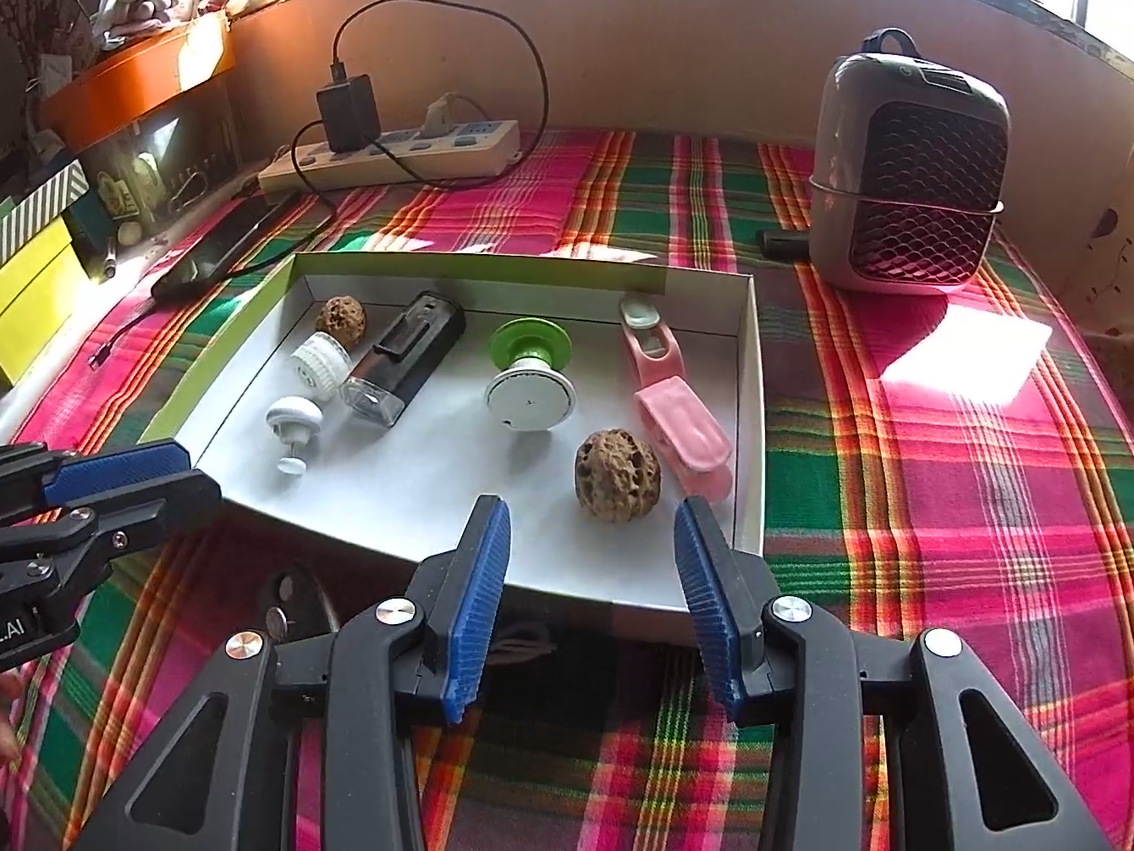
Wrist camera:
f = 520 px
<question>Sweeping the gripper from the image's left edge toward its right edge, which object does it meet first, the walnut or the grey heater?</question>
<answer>the walnut</answer>
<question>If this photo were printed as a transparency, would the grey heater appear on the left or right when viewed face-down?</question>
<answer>left</answer>
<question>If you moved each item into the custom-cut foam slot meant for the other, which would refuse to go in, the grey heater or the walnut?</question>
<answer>the grey heater</answer>
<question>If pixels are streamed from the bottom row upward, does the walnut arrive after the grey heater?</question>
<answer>no</answer>
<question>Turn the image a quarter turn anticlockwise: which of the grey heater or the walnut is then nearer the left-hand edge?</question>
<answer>the grey heater</answer>
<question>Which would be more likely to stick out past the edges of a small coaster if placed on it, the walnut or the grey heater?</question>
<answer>the grey heater</answer>
